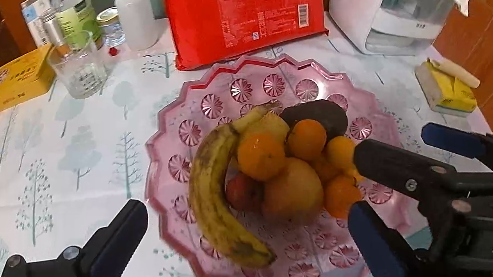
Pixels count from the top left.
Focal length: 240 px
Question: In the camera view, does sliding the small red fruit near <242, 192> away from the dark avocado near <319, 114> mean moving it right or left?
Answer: left

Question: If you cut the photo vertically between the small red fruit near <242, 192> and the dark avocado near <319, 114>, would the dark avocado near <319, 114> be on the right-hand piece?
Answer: yes

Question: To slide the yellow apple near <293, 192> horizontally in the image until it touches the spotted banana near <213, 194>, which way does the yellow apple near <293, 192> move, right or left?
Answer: left

